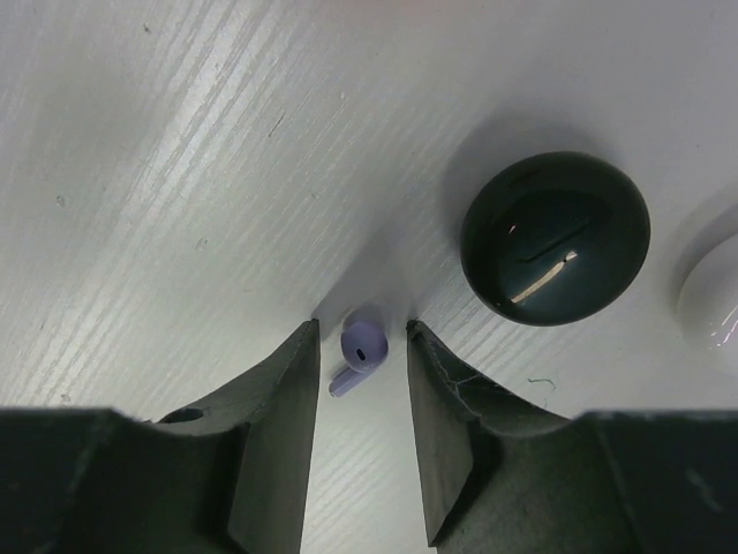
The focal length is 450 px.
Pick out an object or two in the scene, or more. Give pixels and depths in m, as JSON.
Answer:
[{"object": "white disc", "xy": [709, 294], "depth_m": 0.126}, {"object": "black disc", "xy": [556, 237], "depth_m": 0.114}, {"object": "table", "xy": [174, 173], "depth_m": 0.129}]

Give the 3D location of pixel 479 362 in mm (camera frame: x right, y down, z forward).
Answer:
(38, 29, 157)

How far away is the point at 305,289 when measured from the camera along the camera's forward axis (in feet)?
0.475

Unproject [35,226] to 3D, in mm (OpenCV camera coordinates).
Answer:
(-103, -16, 137)

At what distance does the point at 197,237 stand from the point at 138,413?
82 mm

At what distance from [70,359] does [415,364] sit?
127mm

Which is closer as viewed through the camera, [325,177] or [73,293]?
[325,177]

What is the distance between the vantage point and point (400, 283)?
0.143 m

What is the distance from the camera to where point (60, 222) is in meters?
0.136

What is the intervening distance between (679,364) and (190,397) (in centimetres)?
17.5

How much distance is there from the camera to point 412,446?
0.578 ft

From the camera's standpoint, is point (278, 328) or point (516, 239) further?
point (278, 328)

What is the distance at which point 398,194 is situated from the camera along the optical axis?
130mm

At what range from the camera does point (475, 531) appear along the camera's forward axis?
0.068 meters

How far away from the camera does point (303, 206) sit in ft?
0.433

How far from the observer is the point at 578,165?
0.361ft

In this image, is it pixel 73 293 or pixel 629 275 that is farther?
pixel 73 293

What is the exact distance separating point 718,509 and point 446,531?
0.060 metres
